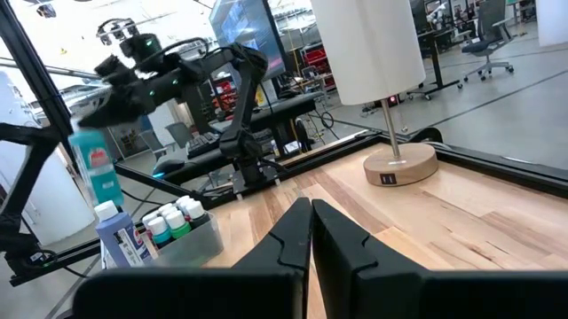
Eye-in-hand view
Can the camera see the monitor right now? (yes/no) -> Yes.
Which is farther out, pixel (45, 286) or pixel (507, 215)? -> Pixel (45, 286).
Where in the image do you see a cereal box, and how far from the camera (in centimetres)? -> Not in the image.
